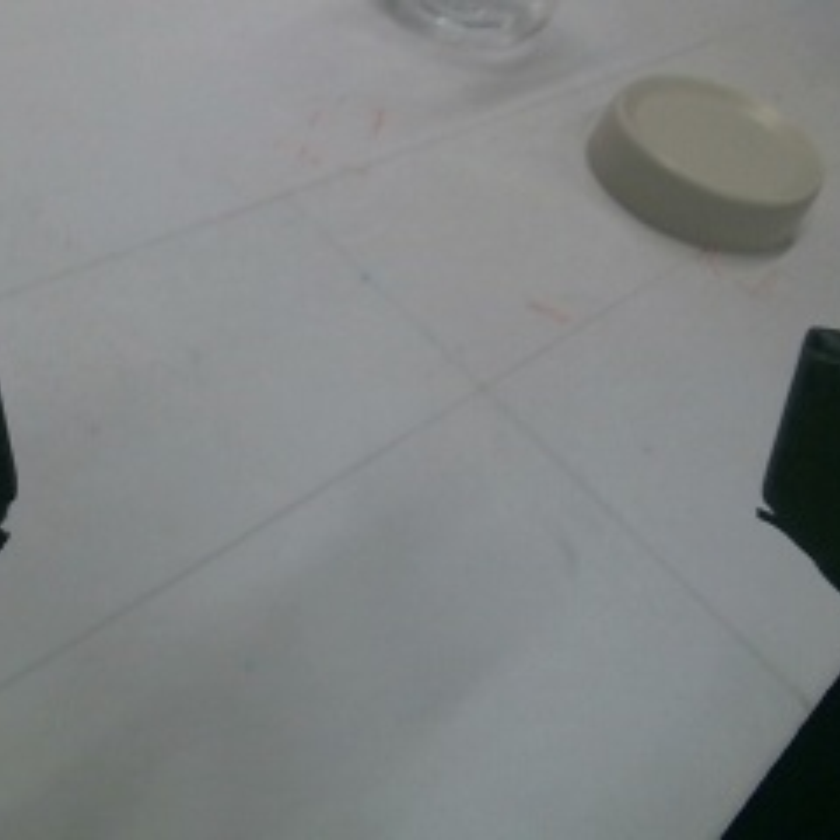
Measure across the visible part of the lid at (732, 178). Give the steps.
Physical span ≈ 8.0 cm
Edges: (607, 110), (804, 218)
Span in the image = √((804 - 607)² + (218 - 110)²) = 225 px
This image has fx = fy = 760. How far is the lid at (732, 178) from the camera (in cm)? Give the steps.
Distance = focal length · physical span / span in the image = 760 · 8.0 / 225 = 27.0 cm
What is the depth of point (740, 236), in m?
0.267
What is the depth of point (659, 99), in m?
0.292
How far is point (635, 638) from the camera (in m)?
0.173
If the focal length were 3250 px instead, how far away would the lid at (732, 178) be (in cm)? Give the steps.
Distance = focal length · physical span / span in the image = 3250 · 8.0 / 225 = 115.6 cm
